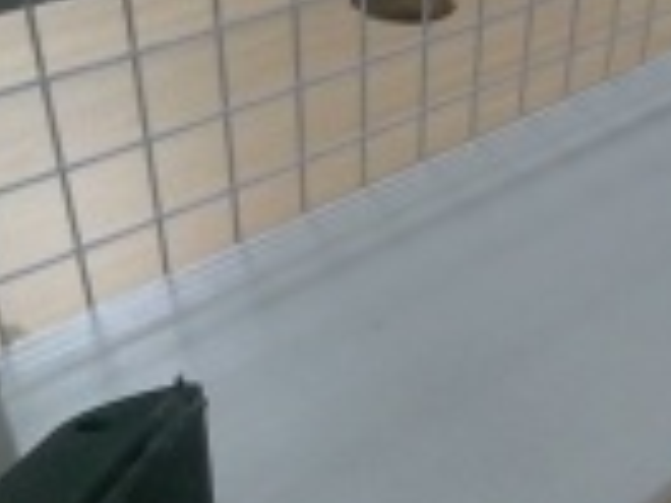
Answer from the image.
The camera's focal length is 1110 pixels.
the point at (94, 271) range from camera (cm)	36.1
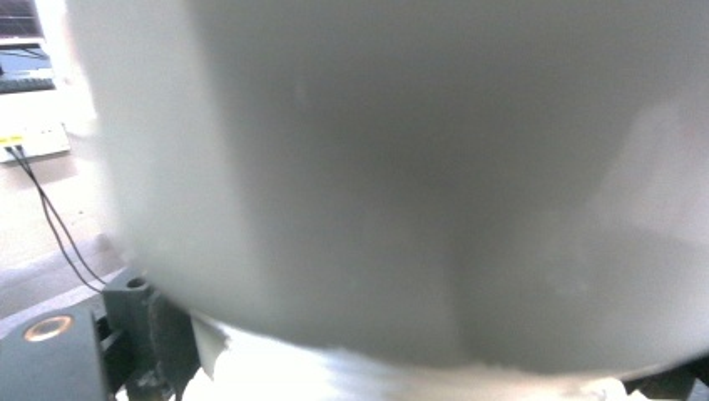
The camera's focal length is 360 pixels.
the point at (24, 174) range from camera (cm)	109.8
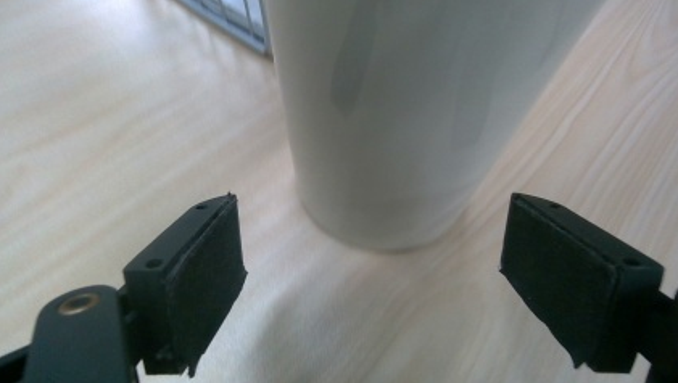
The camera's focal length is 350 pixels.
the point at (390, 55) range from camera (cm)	7.5
